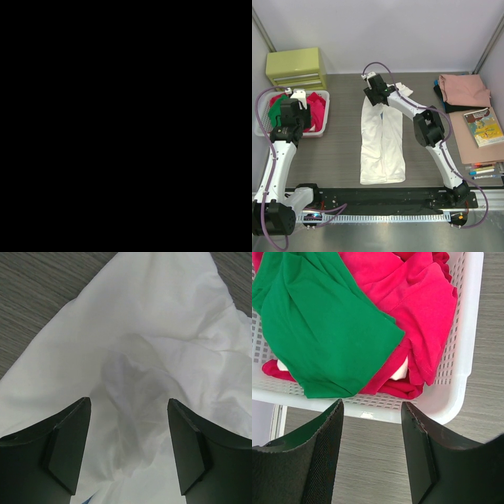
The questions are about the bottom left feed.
Q: What depth does the camera see the surface at x=128, y=406 at? Measure in mm. Reply in plain English.
A: Maybe 167 millimetres.
Q: What distance separates the table seen at x=11, y=300 from the camera? Measure in mm. Reply in plain English.
A: That's 158 millimetres.
Q: What's the camera depth reading for the surface at x=180, y=275? Measure in mm. Reply in plain English.
A: About 168 millimetres.
Q: How far does the crumpled white t-shirt seen at x=163, y=320 lie from the point of view of this shot? Measure in mm. Reply in plain English.
A: Looks like 173 millimetres.
Q: What's the distance from my viewpoint to the surface at x=124, y=443? Measure in mm. Reply in plain English.
A: The depth is 173 millimetres.
Q: From the viewpoint of this shot, is the surface at x=164, y=326 under 200 millimetres away? Reply YES or NO.
A: YES
Q: Depth estimate for the surface at x=170, y=472, please. Measure in mm. Reply in plain English.
A: Roughly 188 millimetres from the viewpoint.
